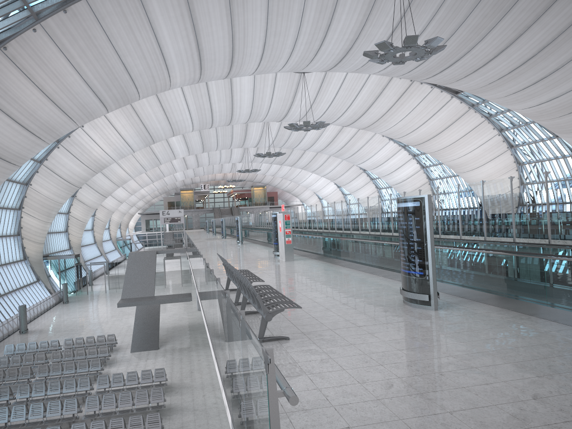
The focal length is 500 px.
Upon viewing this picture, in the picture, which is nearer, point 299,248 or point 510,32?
point 299,248

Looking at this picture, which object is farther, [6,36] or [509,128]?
[509,128]

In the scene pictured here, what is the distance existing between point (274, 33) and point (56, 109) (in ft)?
42.3

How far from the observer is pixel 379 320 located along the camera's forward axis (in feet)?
24.7

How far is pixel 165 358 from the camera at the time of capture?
24.5 metres

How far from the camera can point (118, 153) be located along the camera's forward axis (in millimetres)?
46482

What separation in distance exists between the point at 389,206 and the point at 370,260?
284cm

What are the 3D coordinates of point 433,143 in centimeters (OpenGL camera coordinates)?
(1587, 765, -5322)

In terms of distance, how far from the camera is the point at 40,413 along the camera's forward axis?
1652cm

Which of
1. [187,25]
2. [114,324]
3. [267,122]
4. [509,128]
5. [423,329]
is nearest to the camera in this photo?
[423,329]

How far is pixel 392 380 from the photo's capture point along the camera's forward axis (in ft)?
15.9

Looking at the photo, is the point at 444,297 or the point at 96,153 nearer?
the point at 444,297

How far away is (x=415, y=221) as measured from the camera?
26.9ft

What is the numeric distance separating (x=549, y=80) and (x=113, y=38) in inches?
1099

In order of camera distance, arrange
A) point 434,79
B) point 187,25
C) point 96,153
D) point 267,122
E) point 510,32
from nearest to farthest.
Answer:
point 187,25, point 510,32, point 434,79, point 96,153, point 267,122

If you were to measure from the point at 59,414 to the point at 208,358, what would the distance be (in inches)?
332

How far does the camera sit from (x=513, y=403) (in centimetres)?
409

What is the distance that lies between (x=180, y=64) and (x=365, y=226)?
1696cm

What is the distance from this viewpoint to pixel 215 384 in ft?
66.4

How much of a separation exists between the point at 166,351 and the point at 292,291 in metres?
17.3

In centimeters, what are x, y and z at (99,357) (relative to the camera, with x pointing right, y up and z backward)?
(-916, -704, -2435)

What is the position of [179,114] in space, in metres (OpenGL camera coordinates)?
(-9.71, 9.10, -44.95)

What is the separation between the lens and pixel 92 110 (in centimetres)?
2951
